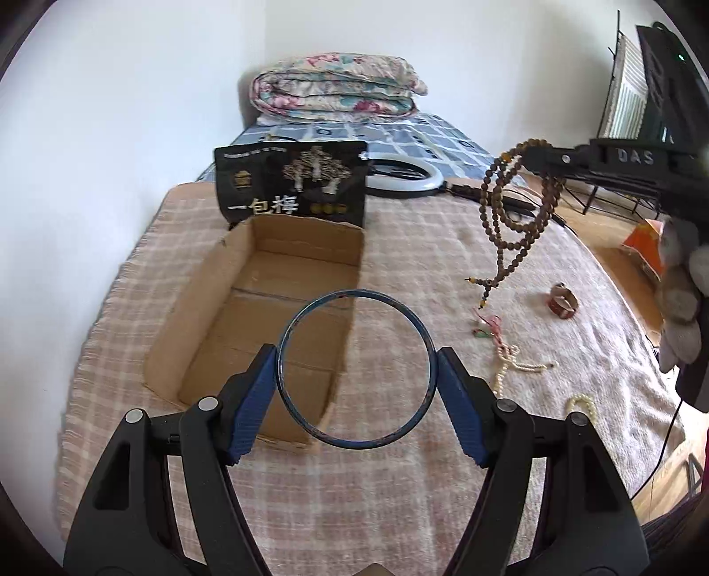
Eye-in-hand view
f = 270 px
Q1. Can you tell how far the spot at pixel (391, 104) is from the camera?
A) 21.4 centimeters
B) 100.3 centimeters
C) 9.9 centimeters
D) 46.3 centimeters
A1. B

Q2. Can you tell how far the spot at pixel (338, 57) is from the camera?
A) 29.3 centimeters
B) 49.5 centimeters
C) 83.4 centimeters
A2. C

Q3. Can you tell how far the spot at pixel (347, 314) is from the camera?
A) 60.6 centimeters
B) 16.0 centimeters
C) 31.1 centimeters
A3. C

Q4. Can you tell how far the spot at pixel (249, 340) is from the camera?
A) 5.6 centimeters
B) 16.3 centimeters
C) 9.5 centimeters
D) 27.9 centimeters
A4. D

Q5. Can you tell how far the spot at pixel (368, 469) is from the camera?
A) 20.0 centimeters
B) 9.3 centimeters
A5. A

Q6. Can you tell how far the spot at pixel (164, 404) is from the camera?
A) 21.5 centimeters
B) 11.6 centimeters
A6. A

